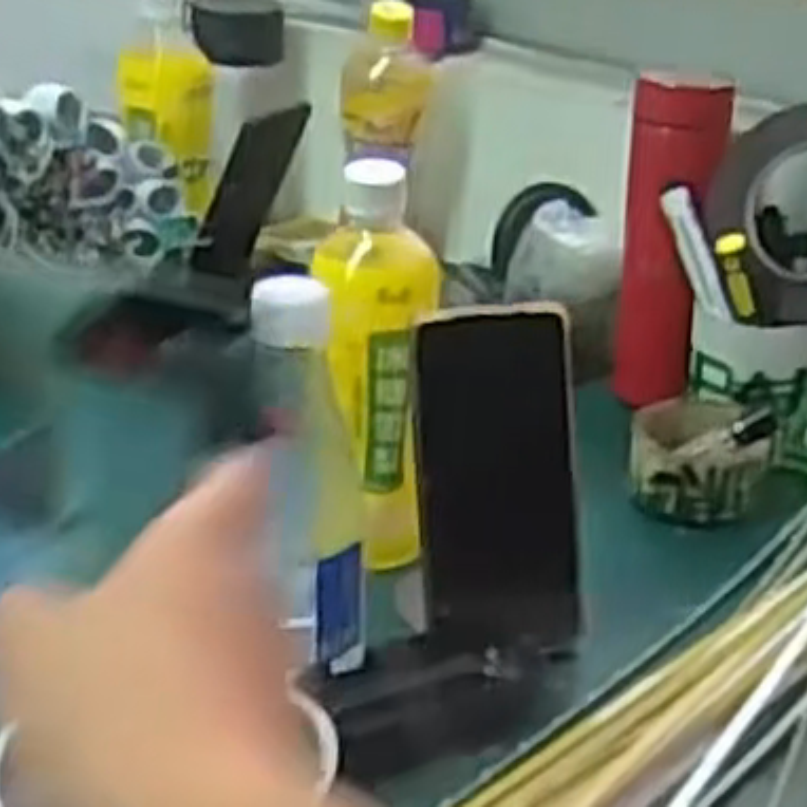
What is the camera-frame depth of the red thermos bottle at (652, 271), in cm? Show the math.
Opposite edges: (685, 76), (655, 403)
Real size across the line of sight ≈ 20.1 cm
Size in the image = √((685 - 655)² + (403 - 76)²) = 328 px
Focal length ≈ 1520 px
Depth = focal length × real size / size in the image = 1520 × 20.1 / 328 = 93.1 cm
